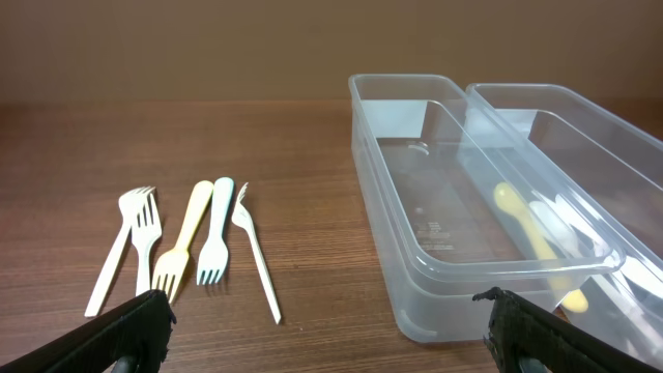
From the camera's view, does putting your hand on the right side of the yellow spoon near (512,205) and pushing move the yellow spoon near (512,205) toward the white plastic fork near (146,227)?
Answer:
Yes
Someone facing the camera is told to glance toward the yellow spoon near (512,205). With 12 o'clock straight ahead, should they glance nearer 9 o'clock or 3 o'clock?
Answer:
9 o'clock
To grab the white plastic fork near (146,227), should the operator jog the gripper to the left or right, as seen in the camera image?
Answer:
Left
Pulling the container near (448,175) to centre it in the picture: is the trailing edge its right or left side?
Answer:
Right
